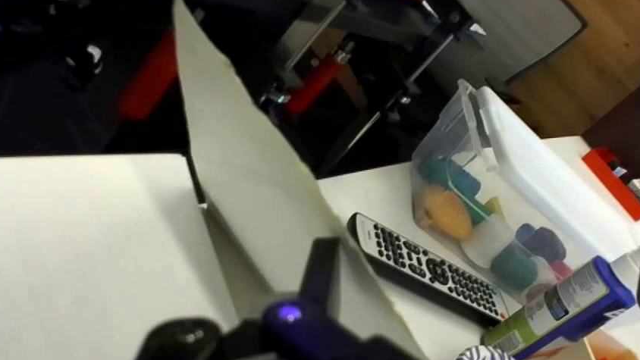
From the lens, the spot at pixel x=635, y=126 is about 72.0 inches away.
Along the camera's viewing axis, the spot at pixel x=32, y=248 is 9.4 inches out.
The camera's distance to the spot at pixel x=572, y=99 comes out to 85.3 inches.
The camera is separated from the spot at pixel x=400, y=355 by 3.6 inches.
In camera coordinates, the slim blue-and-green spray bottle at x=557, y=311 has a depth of 18.4 inches.
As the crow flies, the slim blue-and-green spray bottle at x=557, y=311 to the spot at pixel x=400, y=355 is 17.0 inches.
